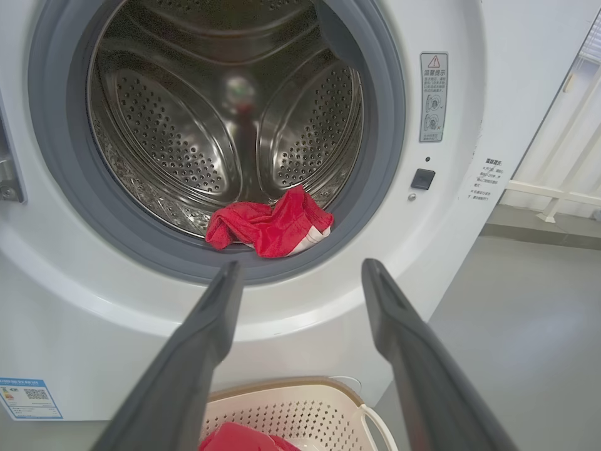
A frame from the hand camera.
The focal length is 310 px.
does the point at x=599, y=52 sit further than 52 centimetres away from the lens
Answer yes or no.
Yes.
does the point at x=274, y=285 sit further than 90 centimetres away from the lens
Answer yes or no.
No.
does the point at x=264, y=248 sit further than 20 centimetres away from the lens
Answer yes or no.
Yes.
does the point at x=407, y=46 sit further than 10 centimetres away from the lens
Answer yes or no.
Yes.
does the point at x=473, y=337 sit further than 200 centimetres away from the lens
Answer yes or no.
No.
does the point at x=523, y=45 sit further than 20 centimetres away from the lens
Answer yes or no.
Yes.
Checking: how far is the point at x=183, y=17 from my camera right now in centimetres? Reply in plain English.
Estimated at 45.6 centimetres.
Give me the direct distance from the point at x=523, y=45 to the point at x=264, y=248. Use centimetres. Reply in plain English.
I get 31.9 centimetres.
